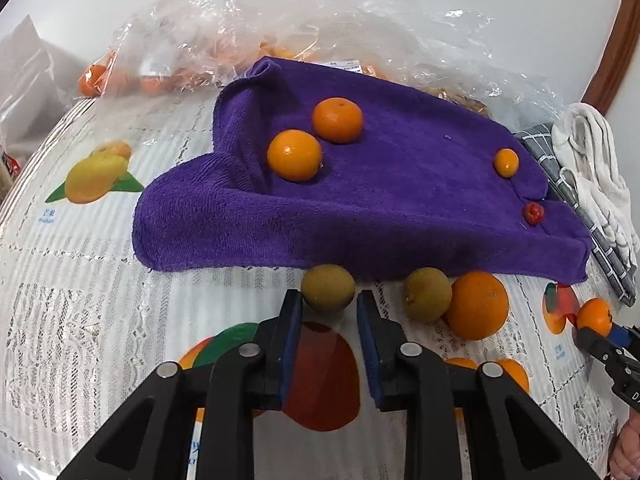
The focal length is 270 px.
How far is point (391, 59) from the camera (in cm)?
28.2
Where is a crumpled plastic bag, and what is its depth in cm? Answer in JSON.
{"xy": [311, 32], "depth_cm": 24.6}
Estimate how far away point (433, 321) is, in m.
0.14
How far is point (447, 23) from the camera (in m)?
0.26
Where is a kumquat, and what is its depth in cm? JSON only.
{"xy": [506, 162], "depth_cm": 25.4}
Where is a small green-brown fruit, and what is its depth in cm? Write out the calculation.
Pixel: (328, 287)
Edges: (300, 291), (355, 285)
Apparent span = sqrt((355 - 300)^2 + (291 - 285)^2) = 55 px
True span ≈ 2.5 cm
Distance from the camera = focal length * true span / apparent span = 270 * 2.5 / 55 = 12.3 cm
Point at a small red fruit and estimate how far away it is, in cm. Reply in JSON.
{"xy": [533, 213], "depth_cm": 21.6}
